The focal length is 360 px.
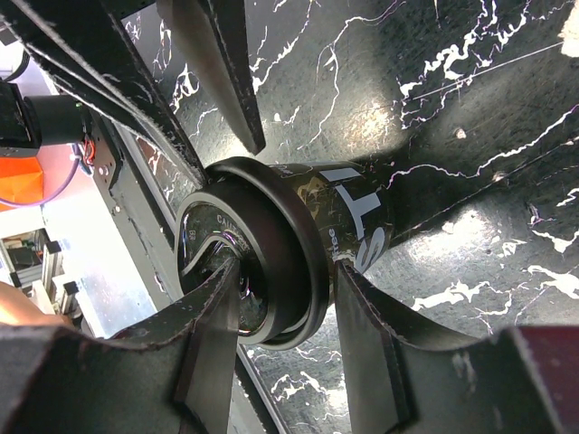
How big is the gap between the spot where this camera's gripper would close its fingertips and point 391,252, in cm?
9.2

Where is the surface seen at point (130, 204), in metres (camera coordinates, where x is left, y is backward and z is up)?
(0.213, -0.463, 0.021)

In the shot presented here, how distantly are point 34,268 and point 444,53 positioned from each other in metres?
2.44

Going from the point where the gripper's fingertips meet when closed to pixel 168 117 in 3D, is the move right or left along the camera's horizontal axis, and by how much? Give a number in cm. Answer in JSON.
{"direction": "left", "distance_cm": 4.3}

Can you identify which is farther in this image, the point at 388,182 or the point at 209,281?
the point at 388,182

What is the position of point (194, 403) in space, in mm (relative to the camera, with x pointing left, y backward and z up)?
(20, -71, -37)

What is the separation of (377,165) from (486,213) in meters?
0.06

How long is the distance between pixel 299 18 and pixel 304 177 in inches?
4.85

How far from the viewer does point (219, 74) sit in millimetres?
137

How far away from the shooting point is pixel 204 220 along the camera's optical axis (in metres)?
0.15

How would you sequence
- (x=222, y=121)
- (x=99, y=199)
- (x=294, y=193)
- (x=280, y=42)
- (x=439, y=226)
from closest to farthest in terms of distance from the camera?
(x=294, y=193), (x=439, y=226), (x=280, y=42), (x=222, y=121), (x=99, y=199)

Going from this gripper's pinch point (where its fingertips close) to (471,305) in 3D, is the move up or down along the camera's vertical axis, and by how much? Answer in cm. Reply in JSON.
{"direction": "down", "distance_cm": 2.7}

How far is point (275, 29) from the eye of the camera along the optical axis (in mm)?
232

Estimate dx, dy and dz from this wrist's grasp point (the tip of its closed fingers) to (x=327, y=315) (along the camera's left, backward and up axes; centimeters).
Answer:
(-2.8, -12.1, -5.3)

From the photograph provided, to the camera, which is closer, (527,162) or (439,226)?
(527,162)

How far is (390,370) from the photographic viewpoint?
0.06 metres

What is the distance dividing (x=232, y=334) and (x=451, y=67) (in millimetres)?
155

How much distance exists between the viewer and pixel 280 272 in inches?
5.17

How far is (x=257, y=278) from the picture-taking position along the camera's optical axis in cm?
13.9

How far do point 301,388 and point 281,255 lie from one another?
9.14 inches

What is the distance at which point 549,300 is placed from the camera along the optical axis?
0.17 metres

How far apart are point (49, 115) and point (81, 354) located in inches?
19.86

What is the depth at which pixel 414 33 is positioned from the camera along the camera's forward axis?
17.4 cm

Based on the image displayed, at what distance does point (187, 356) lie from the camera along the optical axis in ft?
0.22

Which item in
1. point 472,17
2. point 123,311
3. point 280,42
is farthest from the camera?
point 123,311

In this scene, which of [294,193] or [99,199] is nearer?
[294,193]

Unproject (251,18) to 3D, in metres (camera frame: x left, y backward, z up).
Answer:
(0.029, -0.244, 0.141)
